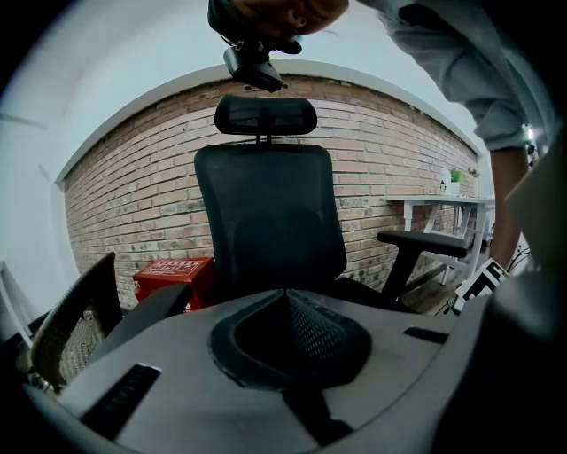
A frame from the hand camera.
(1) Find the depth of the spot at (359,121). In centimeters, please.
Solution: 59.0 cm
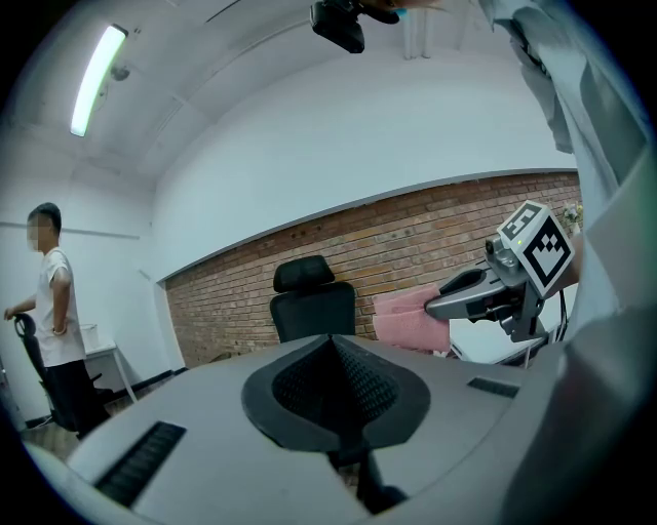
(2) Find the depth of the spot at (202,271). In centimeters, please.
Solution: 148.1 cm
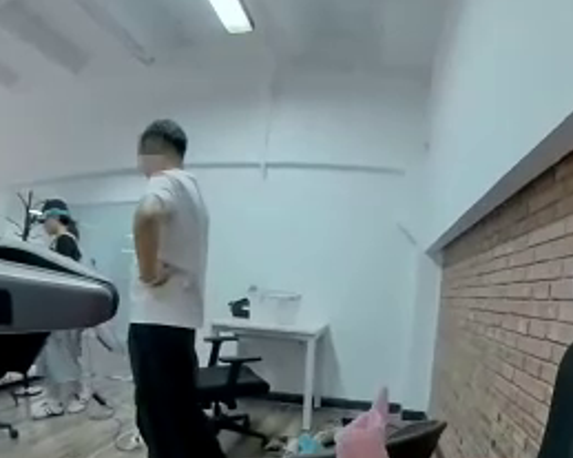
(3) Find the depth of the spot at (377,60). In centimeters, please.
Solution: 341.5 cm
